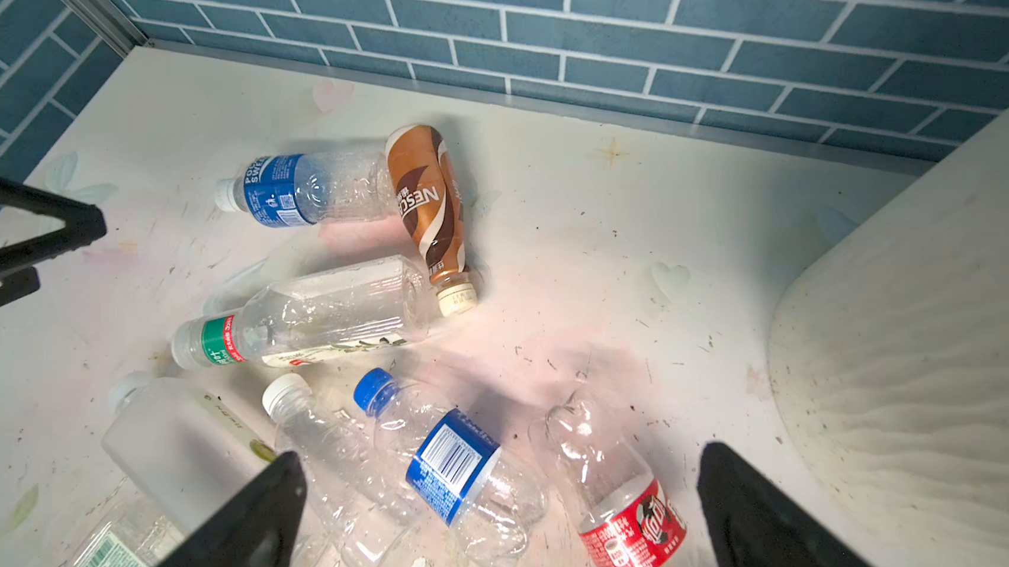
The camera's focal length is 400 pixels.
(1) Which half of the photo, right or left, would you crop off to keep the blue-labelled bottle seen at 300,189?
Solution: right
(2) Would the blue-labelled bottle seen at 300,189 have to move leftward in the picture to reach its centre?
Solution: no
